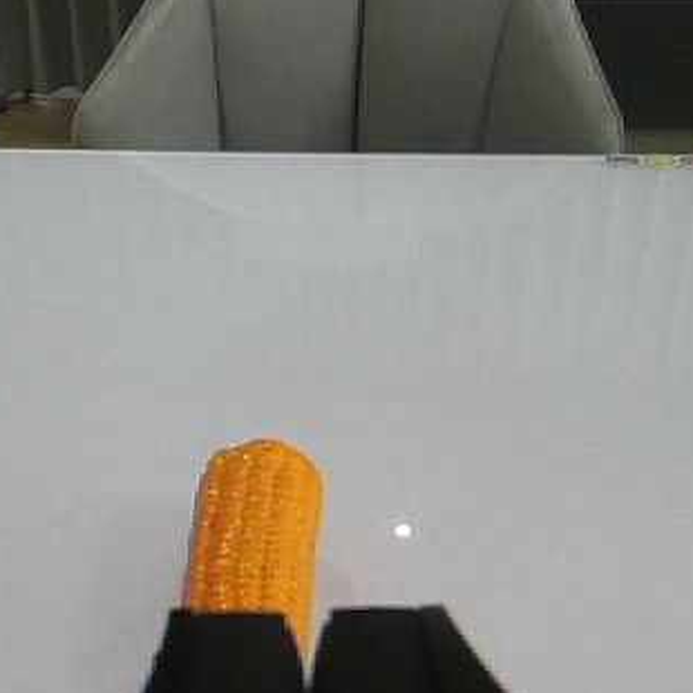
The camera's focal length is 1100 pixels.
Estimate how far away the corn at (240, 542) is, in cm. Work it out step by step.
Actual size: about 4.2 cm
Endpoints: (193, 536), (317, 553)
Size in pixels = sqrt((317 - 193)^2 + (553 - 536)^2) = 125 px
Distance = focal length * actual size / size in pixels = 1100 * 4.2 / 125 = 37.0 cm
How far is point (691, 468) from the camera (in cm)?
46.9
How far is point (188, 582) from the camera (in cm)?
35.0
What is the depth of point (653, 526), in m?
0.432
